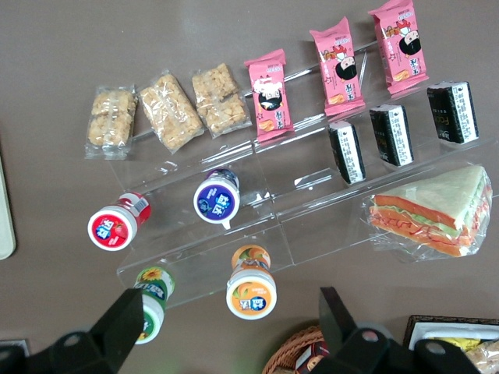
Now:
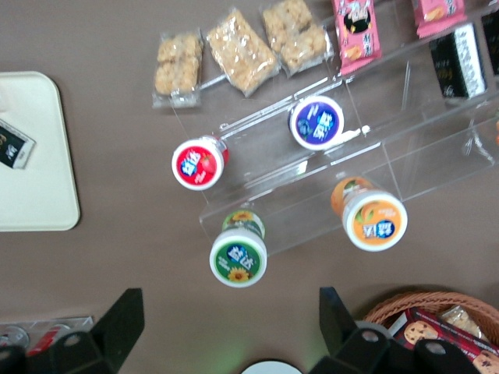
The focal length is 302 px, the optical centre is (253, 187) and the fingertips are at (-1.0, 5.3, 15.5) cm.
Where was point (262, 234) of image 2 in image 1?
[168, 291]
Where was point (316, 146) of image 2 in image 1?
[215, 221]
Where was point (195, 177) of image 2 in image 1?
[109, 240]
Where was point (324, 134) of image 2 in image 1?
[222, 211]
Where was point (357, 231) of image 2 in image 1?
[235, 303]
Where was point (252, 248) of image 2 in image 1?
[147, 313]
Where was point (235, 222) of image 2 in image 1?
[143, 282]
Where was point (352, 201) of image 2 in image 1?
[232, 278]
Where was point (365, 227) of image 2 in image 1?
[241, 301]
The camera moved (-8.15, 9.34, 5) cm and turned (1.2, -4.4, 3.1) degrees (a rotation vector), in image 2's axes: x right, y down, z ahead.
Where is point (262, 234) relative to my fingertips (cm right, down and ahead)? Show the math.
In image 1: (168, 291)
Lens distortion: small
Corrected for the turn = (168, 291) rotated by (-1.2, 4.4, -3.1) degrees = (198, 300)
Disparity in y = 300 - 234 = 66 px
Pixels from centre = 300 - 187 = 113 px
Depth = (focal length · move down - pixels from centre · move ahead) / disparity = (302 · 9.34 - 113 · 5) / 66 = (2820.68 - 565) / 66 = 2255.68 / 66 = 34.2 cm
Right of the camera = (x - centre x) · depth / focal length = (262 - 253) · 34.2 / 302 = 1.0 cm
Down from the camera = (y - centre y) · depth / focal length = (234 - 187) · 34.2 / 302 = 5.3 cm
Offset = (right, down, depth) - fingertips = (1.0, 5.3, 34.2) - (-1.0, 5.3, 15.5) = (2.0, 0.0, 18.7) cm
If I closed now, would that point be between the fingertips? no
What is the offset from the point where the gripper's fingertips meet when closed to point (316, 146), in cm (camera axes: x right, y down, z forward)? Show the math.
In image 1: (215, 221)
Lens distortion: small
Corrected for the turn = (215, 221) rotated by (-1.2, 4.4, -3.1) degrees = (240, 229)
Disparity in y = 229 - 146 = 83 px
Pixels from centre = 229 - 187 = 42 px
Depth = (focal length · move down - pixels from centre · move ahead) / disparity = (302 · 9.34 - 42 · 5) / 83 = (2820.68 - 210) / 83 = 2610.68 / 83 = 31.5 cm
Right of the camera ≈ 6.7 cm
Down from the camera ≈ -4.3 cm
Offset = (right, down, depth) - fingertips = (6.7, -4.3, 31.5) - (-1.0, 5.3, 15.5) = (7.7, -9.6, 16.0) cm
If I closed now, would that point be between the fingertips? no
